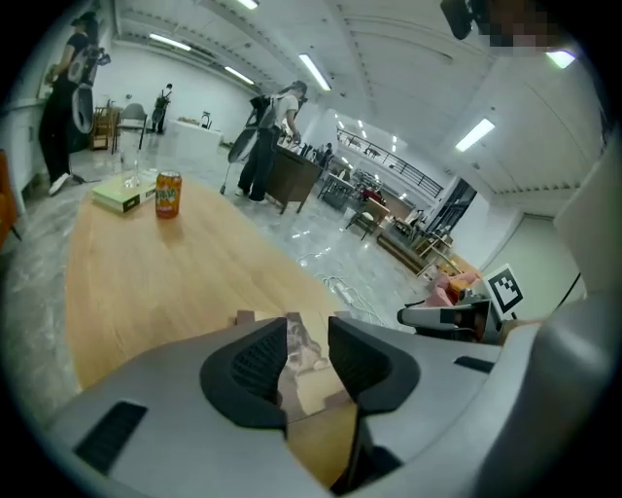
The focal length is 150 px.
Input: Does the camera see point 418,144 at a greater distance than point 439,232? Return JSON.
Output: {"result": false}
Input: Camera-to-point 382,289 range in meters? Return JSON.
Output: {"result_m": 1.64}
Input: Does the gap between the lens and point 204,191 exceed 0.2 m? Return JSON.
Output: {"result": true}
